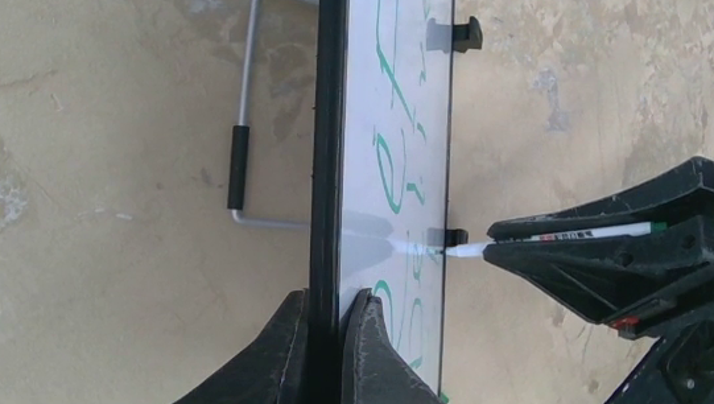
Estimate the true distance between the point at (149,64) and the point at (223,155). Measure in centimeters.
6.8 cm
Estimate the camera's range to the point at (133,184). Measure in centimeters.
33.4 cm or so.
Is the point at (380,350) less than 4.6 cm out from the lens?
Nope.
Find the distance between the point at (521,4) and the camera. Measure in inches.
18.3 in, roughly.
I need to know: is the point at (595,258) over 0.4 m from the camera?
Nope.
